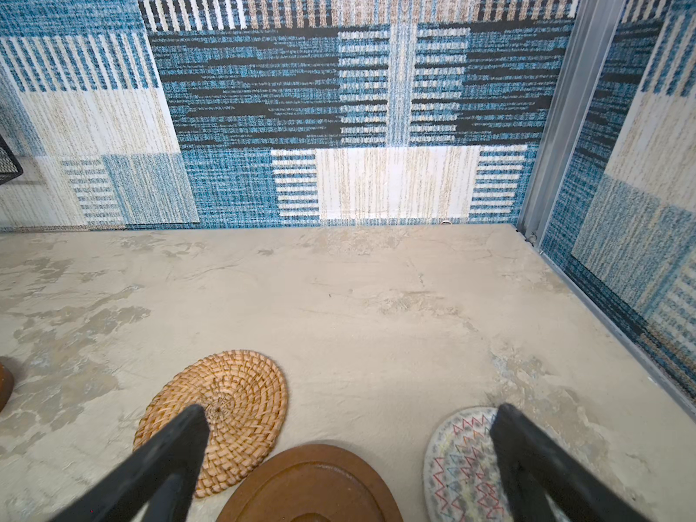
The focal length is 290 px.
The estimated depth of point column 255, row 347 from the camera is 11 inches.
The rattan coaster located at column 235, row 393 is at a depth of 9 inches.
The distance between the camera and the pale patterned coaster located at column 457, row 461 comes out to 8 inches.
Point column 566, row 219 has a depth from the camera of 17 inches.
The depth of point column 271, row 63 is 16 inches.
